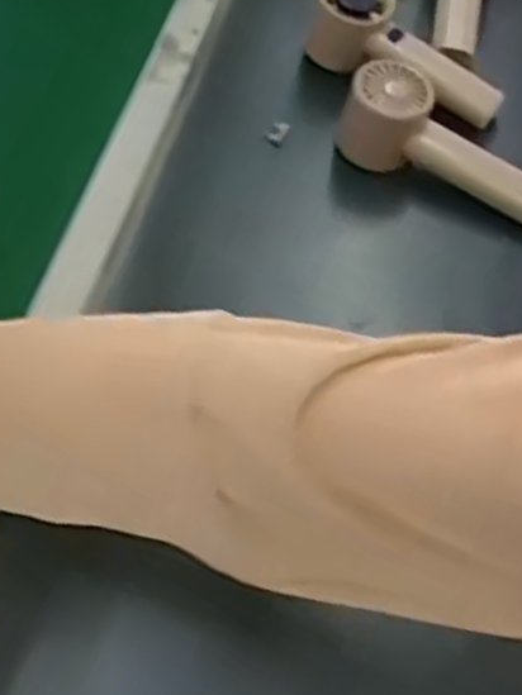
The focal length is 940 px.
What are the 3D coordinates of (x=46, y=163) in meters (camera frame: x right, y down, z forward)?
(-0.222, -0.190, 0.948)

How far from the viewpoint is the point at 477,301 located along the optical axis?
64.7 centimetres

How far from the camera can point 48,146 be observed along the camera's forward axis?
0.94 m

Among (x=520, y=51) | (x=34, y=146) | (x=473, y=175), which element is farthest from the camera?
(x=34, y=146)

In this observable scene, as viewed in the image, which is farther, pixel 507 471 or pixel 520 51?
pixel 520 51

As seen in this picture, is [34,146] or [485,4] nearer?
[485,4]

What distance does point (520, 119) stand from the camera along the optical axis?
0.73 meters

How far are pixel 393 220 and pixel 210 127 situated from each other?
0.15 m

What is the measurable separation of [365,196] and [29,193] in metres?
0.44

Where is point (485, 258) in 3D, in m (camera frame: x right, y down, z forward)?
(0.154, -0.061, 0.647)

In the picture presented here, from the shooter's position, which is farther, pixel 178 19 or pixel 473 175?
pixel 178 19

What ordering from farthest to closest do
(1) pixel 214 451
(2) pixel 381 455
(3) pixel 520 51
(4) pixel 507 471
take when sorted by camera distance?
(3) pixel 520 51 > (1) pixel 214 451 > (2) pixel 381 455 > (4) pixel 507 471

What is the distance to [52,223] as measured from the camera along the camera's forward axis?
0.98 meters

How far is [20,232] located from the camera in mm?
980

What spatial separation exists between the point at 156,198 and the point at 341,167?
0.440ft

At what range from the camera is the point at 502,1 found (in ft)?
2.52

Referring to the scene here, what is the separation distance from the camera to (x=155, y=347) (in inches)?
15.33

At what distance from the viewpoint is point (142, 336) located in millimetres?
395

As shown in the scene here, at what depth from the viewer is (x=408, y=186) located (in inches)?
25.89

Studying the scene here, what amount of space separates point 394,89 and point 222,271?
0.17 meters

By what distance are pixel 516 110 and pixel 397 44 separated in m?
0.12

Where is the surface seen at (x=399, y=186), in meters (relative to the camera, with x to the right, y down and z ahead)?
(0.098, -0.114, 0.660)

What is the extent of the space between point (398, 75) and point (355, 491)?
37.5 centimetres
